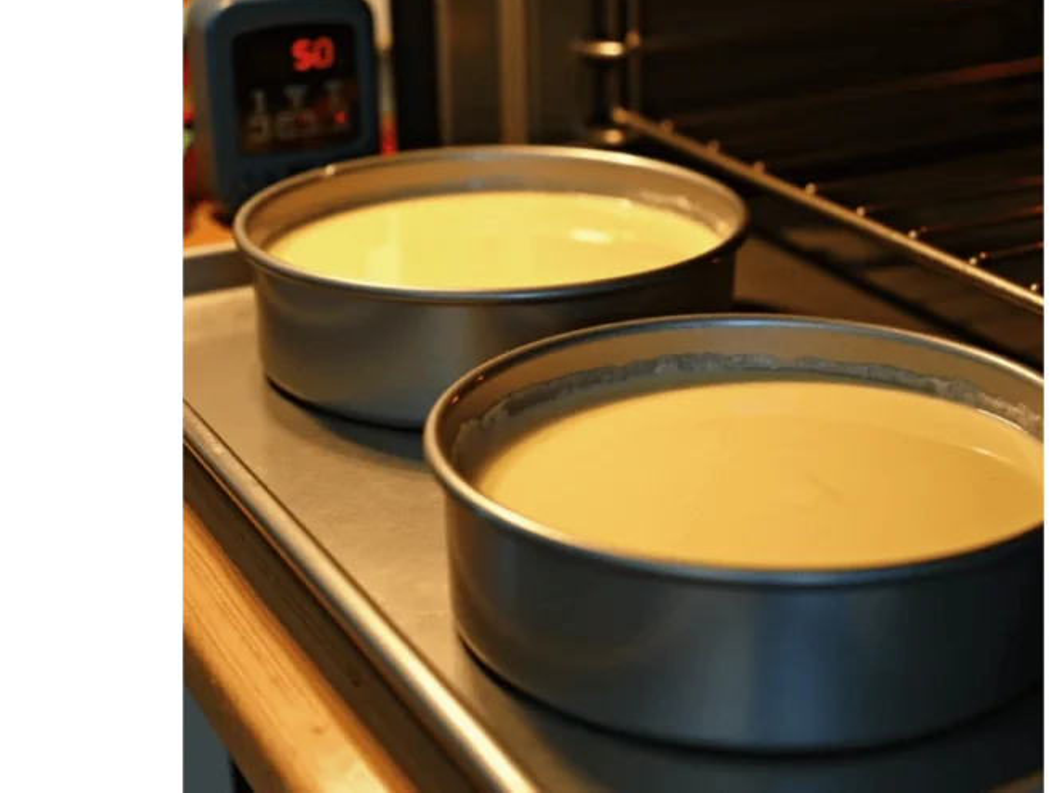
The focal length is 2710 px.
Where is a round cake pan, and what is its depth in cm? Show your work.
Location: (740, 615)
Edge pixels: (450, 518), (1044, 615)
Span in the image = √((1044 − 450)² + (615 − 518)²) = 602 px
True span ≈ 20.0 cm
Distance = focal length × true span ÷ span in the image = 2710 × 20.0 ÷ 602 = 90.0 cm
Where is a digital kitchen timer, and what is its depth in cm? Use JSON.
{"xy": [281, 77], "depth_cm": 136.7}
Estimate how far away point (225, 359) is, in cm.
123.5
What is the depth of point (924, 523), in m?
0.966
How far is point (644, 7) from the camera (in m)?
1.396
